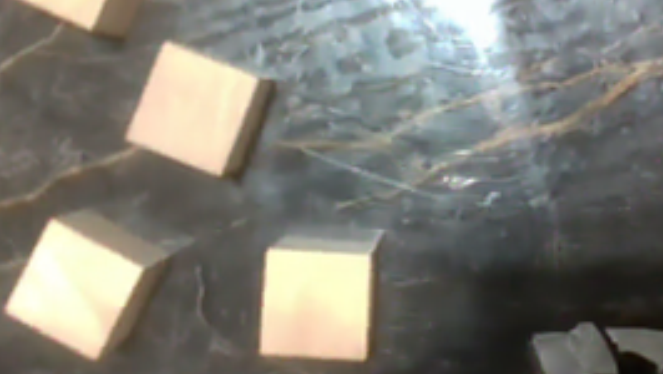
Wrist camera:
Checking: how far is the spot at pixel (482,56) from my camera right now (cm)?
33.8
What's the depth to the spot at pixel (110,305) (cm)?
32.8
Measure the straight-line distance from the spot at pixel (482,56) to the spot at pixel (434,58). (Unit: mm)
14
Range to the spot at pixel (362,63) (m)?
0.343
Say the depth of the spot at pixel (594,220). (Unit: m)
0.338
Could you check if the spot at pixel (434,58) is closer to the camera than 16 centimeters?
no
